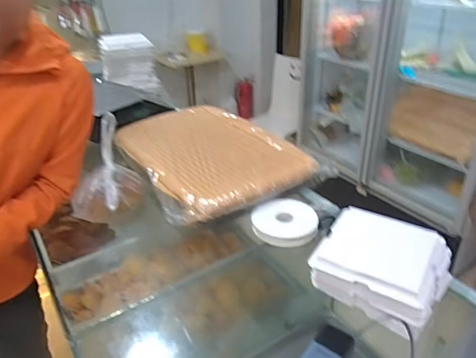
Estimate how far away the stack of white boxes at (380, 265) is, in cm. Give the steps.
Opposite edges: (323, 237), (440, 300)
Actual size ≈ 24.6 cm
Apparent size = √((440 − 323)² + (300 − 237)²) = 133 px
Focal length ≈ 400 px
Distance = focal length × actual size ÷ apparent size = 400 × 24.6 ÷ 133 = 74.0 cm
